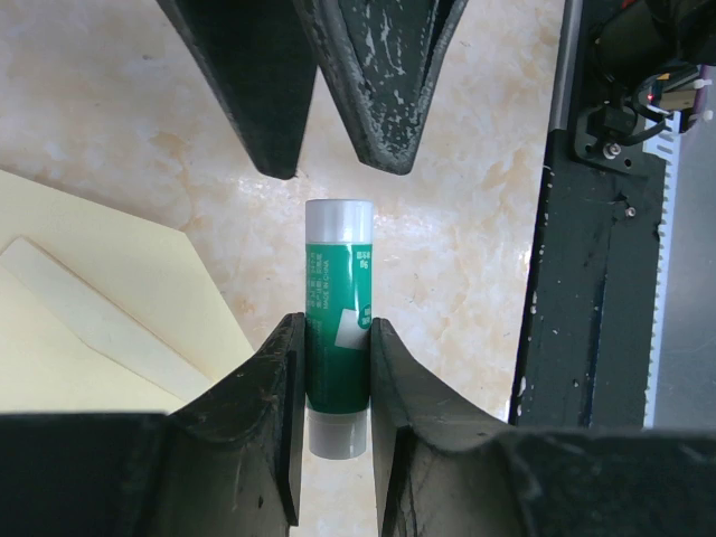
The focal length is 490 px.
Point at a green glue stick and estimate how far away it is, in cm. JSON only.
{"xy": [338, 280], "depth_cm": 13.2}
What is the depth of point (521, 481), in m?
0.036
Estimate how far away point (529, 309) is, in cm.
37.3
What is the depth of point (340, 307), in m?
0.132
